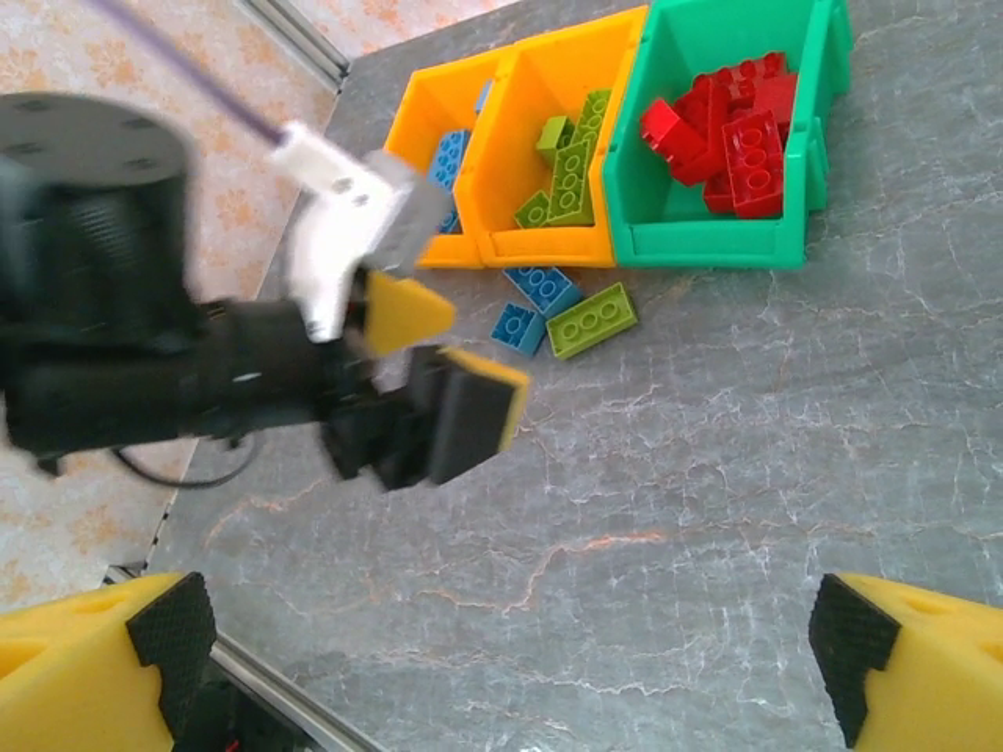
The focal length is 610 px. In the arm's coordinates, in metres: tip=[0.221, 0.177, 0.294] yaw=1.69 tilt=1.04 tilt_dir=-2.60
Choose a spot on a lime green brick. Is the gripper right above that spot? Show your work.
Lime green brick: at (601, 317)
Spot straight below the gripper: (831, 644)
Error right in the picture ≈ -0.105 m
Error up in the picture ≈ 0.219 m
Picture right, in the arm's axes = (cos(yaw), sin(yaw)) = (cos(1.69), sin(1.69)) = (-0.119, 0.993)
Picture up, in the arm's axes = (-sin(yaw), cos(yaw)) = (-0.993, -0.119)
Move = error right * picture right + error up * picture up = -0.105 * (-0.119, 0.993) + 0.219 * (-0.993, -0.119) = (-0.205, -0.130) m
Target = tip + move = (0.221, 0.177) + (-0.205, -0.130) = (0.016, 0.047) m
Distance to move = sqrt((-0.205)^2 + (-0.130)^2) = 0.243 m
Lined up (within 0.02 m)? 0.243 >= 0.02, so no
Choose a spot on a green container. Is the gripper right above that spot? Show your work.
Green container: at (663, 226)
Spot straight below the gripper: (831, 644)
Error right in the picture ≈ -0.038 m
Error up in the picture ≈ 0.245 m
Picture right, in the arm's axes = (cos(yaw), sin(yaw)) = (cos(1.69), sin(1.69)) = (-0.119, 0.993)
Picture up, in the arm's axes = (-sin(yaw), cos(yaw)) = (-0.993, -0.119)
Move = error right * picture right + error up * picture up = -0.038 * (-0.119, 0.993) + 0.245 * (-0.993, -0.119) = (-0.239, -0.067) m
Target = tip + move = (0.221, 0.177) + (-0.239, -0.067) = (-0.018, 0.110) m
Distance to move = sqrt((-0.239)^2 + (-0.067)^2) = 0.248 m
Lined up (within 0.02 m)? 0.248 >= 0.02, so no
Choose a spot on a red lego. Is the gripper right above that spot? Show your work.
Red lego: at (754, 149)
Spot straight below the gripper: (831, 644)
Error right in the picture ≈ 0.023 m, ignoring height (the point only appears left of the landing spot because of the viewpoint)
Error up in the picture ≈ 0.280 m
Picture right, in the arm's axes = (cos(yaw), sin(yaw)) = (cos(1.69), sin(1.69)) = (-0.119, 0.993)
Picture up, in the arm's axes = (-sin(yaw), cos(yaw)) = (-0.993, -0.119)
Move = error right * picture right + error up * picture up = 0.023 * (-0.119, 0.993) + 0.280 * (-0.993, -0.119) = (-0.281, -0.010) m
Target = tip + move = (0.221, 0.177) + (-0.281, -0.010) = (-0.060, 0.167) m
Distance to move = sqrt((-0.281)^2 + (-0.010)^2) = 0.281 m
Lined up (within 0.02 m)? 0.281 >= 0.02, so no
